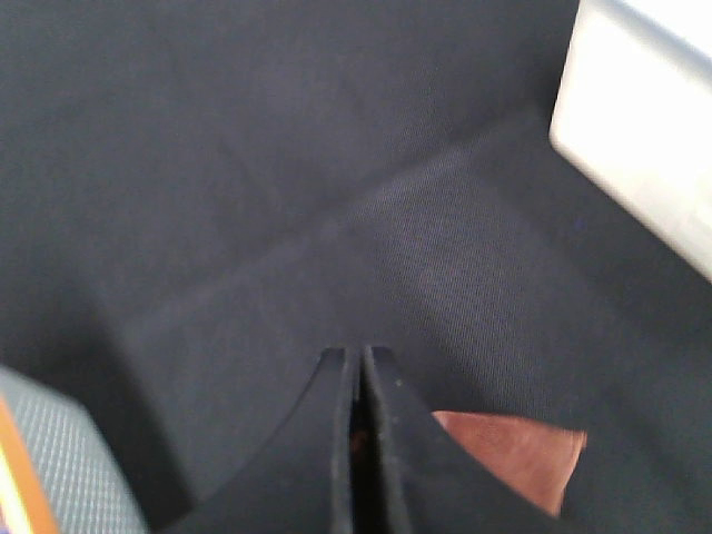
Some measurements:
The depth at the spot at pixel (428, 437) is 0.082m.
Looking through the camera, the spot at pixel (318, 159) is about 0.462m away.
Comparing the spot at pixel (498, 507) and the spot at pixel (399, 127), the smaller distance from the camera belongs to the spot at pixel (498, 507).
The picture puts the spot at pixel (362, 141) at a depth of 0.466m.
Of the spot at pixel (292, 211) and the spot at pixel (286, 515), the one farther from the camera is the spot at pixel (292, 211).
